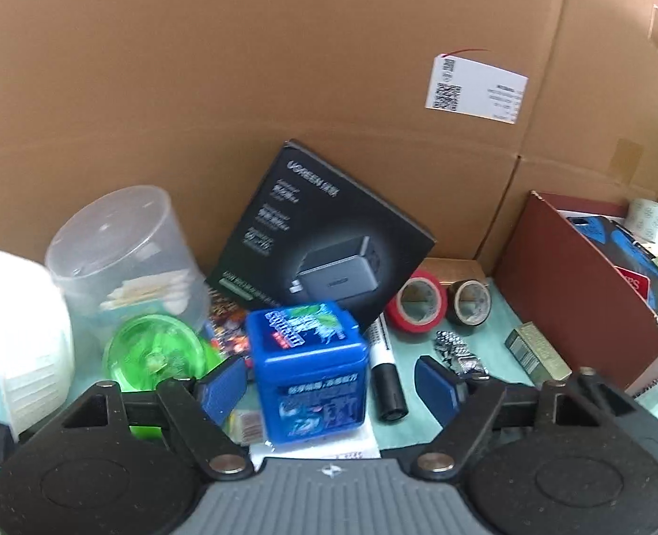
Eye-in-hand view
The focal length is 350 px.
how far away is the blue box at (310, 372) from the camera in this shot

~14.8 centimetres

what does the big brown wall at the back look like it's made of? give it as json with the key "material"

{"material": "cardboard"}

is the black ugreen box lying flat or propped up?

propped up at a tilt

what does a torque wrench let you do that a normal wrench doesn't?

it lets you tighten a bolt to a specific torque so you don't over- or under-tighten it.

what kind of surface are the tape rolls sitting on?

they're on a pale green surface.

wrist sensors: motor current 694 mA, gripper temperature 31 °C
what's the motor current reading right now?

the motor current reads 694 mA.

